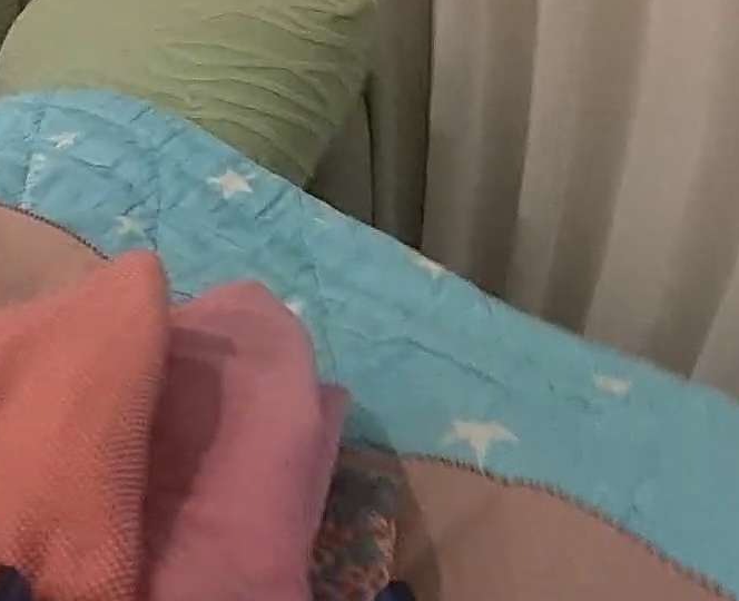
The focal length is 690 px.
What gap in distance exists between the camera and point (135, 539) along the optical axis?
97mm

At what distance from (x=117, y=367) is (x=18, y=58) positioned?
754mm

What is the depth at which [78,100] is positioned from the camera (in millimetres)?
498

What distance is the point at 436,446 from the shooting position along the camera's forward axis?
19.4 centimetres

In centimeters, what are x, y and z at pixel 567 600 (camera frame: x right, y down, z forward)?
(5.0, 6.7, 14.4)

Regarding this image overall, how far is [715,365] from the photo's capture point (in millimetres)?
553

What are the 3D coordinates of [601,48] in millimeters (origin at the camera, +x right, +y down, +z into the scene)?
(218, -230, 564)

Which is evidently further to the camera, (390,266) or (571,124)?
(571,124)

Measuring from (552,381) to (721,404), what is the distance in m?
0.070

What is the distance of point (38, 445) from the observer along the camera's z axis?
11.2 centimetres

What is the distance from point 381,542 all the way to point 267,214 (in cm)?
26.2

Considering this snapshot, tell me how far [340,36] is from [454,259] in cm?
31.1

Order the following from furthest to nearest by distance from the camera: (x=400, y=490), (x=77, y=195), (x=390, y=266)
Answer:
(x=77, y=195) > (x=390, y=266) > (x=400, y=490)

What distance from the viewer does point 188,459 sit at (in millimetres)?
121

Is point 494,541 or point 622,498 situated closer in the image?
point 494,541

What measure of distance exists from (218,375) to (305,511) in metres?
0.039

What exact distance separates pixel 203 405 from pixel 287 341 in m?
0.030

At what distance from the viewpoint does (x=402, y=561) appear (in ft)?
0.492

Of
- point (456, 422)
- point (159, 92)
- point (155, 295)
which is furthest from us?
point (159, 92)

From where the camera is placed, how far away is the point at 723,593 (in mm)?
151

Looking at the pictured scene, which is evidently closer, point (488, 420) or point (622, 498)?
point (622, 498)

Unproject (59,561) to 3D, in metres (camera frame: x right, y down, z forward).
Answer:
(-0.048, 0.041, 0.093)

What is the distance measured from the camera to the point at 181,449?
4.83 inches
